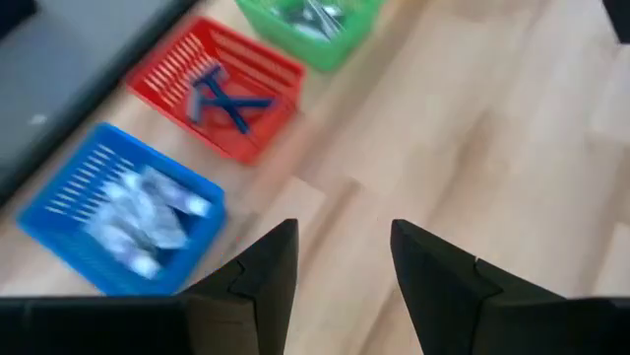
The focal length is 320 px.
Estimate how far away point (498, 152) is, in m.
0.309
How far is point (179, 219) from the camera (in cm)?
31.4
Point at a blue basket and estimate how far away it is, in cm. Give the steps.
Pixel: (112, 153)
Edge pixels: (66, 165), (194, 265)
Span in the image = √((194 - 66)² + (265 - 165)²) = 162 px
Real span ≈ 15.1 cm
Depth = focal length × real span / span in the image = 320 × 15.1 / 162 = 29.8 cm
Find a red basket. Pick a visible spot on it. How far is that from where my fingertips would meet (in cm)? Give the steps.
Where the fingertips would meet: at (347, 236), depth ≈ 11.0 cm
Red basket: at (202, 43), depth ≈ 35.3 cm
Forward = object depth - fingertip depth = 35.3 - 11.0 = 24.3 cm
Right of the fingertips ≈ -13.9 cm
Down from the fingertips ≈ -17.1 cm
Straight-line distance = √(forward² + right² + down²) = √(24.3² + (-13.9)² + (-17.1)²) = 32.8 cm
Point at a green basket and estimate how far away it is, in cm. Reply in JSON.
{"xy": [325, 54], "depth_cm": 32.7}
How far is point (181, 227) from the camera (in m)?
0.311
